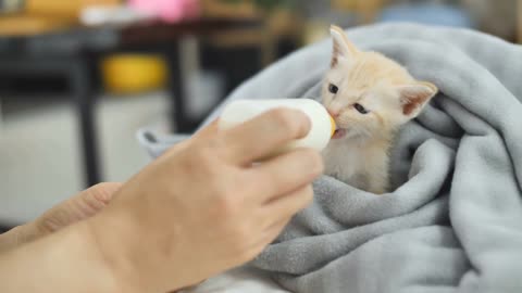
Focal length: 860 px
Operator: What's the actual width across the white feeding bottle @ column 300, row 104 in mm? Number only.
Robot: 40
